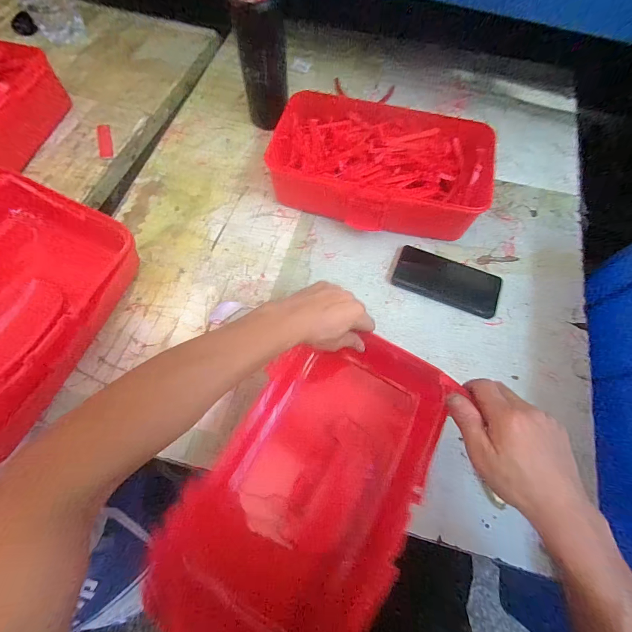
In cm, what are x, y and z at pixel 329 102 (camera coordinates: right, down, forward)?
(2.3, -37.3, 56.4)

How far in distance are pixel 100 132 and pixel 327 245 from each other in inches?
19.11

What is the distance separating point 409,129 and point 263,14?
0.962 ft

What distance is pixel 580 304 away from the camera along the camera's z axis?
0.498 meters

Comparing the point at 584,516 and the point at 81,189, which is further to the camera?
the point at 81,189

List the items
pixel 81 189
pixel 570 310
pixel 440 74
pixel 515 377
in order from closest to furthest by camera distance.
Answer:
1. pixel 515 377
2. pixel 570 310
3. pixel 81 189
4. pixel 440 74

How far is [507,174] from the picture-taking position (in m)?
0.620

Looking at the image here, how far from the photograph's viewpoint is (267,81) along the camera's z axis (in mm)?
587

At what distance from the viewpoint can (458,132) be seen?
0.560 metres

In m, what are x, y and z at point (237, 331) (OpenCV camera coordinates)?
(-0.076, 0.016, 0.300)

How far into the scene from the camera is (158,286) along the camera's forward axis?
504 mm

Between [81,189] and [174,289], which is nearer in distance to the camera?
[174,289]

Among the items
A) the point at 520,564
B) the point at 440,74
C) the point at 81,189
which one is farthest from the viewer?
the point at 440,74

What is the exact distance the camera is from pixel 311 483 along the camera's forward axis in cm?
38.3

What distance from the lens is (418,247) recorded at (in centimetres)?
54.0

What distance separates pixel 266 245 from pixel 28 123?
0.477 m

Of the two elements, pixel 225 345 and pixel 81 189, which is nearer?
pixel 225 345

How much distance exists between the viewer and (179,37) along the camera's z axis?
2.421 feet

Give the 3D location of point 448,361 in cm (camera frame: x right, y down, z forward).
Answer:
(19.5, 6.8, 46.0)

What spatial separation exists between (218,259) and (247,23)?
0.375 metres

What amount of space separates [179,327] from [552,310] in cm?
58.2

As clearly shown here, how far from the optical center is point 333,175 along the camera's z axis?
1.753 feet

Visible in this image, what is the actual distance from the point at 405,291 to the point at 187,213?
40.5cm
